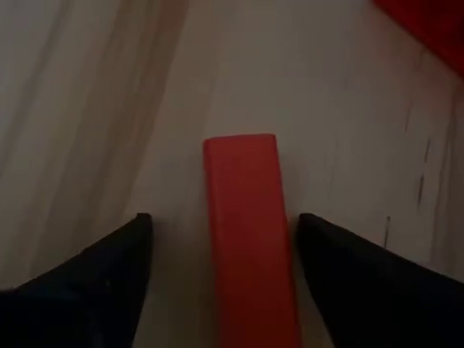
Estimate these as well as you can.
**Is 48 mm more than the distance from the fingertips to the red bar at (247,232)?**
Yes.

